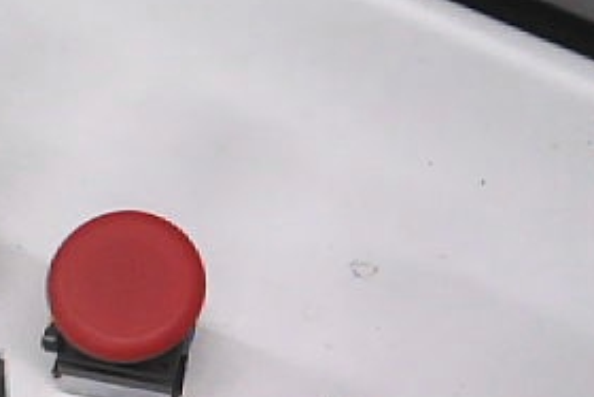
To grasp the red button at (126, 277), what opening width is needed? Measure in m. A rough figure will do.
Around 0.04 m across.
